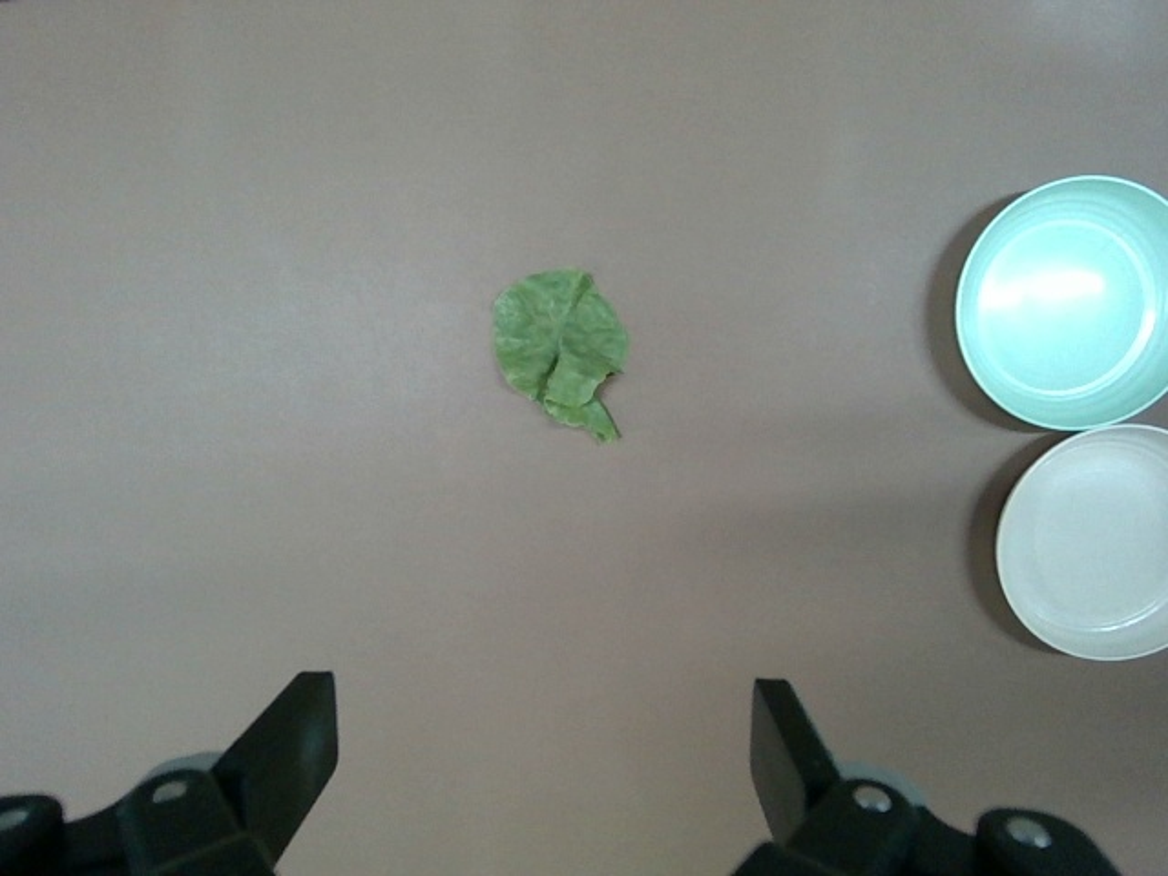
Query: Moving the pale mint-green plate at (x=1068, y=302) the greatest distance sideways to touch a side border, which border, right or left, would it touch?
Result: left
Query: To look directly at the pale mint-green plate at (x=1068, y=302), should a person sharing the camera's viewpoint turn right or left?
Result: right
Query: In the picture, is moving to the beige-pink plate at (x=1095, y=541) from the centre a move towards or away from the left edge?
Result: away from
